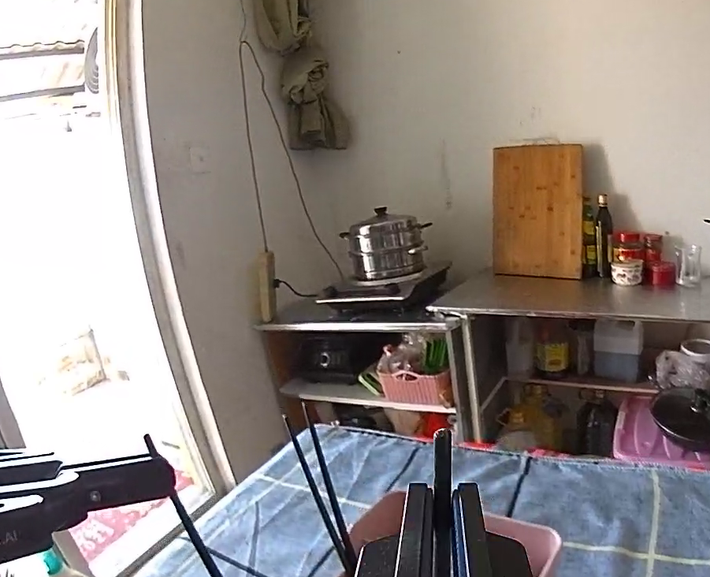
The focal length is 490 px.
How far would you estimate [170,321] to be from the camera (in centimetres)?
148.1

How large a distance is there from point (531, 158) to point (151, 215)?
1206 millimetres

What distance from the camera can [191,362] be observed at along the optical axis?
1.489m

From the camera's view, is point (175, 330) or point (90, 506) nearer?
point (90, 506)

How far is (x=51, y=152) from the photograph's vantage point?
2.981 metres

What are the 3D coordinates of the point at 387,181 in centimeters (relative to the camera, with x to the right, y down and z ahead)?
(11.3, -40.9, 182.7)

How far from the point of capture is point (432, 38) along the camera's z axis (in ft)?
5.229

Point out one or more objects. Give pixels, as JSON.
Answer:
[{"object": "holder", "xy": [531, 546]}]

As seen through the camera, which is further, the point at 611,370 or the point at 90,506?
the point at 611,370

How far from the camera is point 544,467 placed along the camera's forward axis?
1.802 feet

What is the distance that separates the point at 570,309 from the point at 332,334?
2.755ft

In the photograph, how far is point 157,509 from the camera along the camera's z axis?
66.35 inches

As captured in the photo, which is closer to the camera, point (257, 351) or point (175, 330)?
point (175, 330)

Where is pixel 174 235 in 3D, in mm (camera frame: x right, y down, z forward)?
(-556, -178, 1421)

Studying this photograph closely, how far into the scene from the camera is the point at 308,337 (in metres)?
1.753

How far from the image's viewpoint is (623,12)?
47.87 inches

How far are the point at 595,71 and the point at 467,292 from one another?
2.791ft

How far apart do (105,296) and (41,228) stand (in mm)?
780
